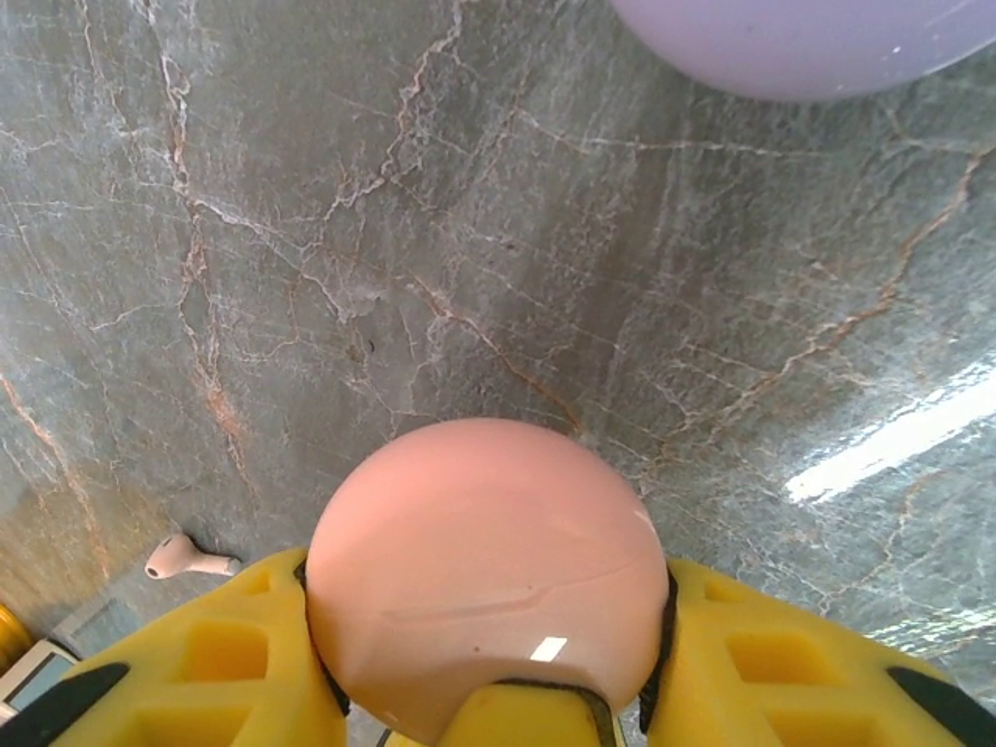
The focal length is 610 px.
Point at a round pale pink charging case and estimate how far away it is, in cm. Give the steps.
Pixel: (483, 556)
Endpoints: (307, 606), (658, 543)
Span in the image = √((658 - 307)² + (606 - 543)²) = 357 px
Actual span ≈ 4.5 cm
Depth = focal length × actual span / span in the image = 610 × 4.5 / 357 = 7.7 cm
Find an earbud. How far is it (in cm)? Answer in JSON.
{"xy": [175, 556], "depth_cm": 20.9}
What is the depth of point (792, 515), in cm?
10.6
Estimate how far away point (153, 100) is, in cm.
11.4
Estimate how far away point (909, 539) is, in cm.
9.9
